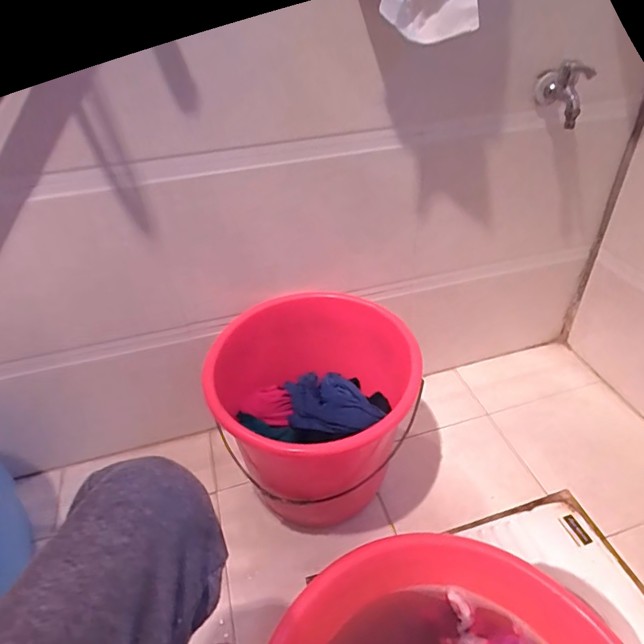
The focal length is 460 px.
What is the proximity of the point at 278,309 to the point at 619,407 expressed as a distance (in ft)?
2.74

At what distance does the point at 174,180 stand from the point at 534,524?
2.846 feet

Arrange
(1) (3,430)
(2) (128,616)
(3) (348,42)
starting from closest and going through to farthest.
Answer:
1. (2) (128,616)
2. (3) (348,42)
3. (1) (3,430)

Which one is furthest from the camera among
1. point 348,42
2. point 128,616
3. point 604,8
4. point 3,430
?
point 3,430

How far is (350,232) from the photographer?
873 mm

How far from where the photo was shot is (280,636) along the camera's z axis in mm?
590

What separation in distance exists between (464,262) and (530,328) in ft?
1.05

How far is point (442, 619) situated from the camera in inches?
26.25

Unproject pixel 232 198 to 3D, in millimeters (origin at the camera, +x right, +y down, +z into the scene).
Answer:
(-148, -204, 756)

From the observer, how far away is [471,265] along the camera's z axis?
0.99 metres

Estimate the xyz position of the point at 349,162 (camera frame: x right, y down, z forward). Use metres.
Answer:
(0.047, -0.269, 0.769)

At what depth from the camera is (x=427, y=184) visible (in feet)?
2.75

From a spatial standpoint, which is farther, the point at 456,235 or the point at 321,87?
the point at 456,235

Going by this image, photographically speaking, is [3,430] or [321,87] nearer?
[321,87]

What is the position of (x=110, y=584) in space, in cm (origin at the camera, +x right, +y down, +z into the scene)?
(-15.0, 18.6, 32.5)

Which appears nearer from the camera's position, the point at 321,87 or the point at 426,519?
the point at 321,87

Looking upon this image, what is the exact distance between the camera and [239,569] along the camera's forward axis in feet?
2.61

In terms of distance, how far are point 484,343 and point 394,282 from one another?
1.154 ft

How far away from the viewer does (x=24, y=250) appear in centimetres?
69.5

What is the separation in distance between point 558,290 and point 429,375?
0.37m

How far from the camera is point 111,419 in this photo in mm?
963

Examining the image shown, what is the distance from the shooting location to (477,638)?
2.130 feet

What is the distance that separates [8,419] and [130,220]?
19.76 inches
